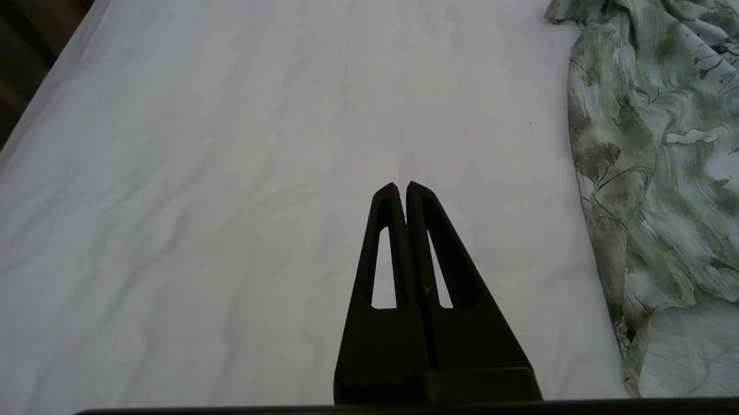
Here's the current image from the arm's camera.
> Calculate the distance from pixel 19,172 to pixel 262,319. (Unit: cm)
31.1cm
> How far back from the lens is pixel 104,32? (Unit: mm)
490mm
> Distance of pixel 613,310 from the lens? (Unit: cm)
29.2cm
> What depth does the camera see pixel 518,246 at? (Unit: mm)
328mm
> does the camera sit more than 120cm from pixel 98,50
no
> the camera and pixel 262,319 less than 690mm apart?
yes
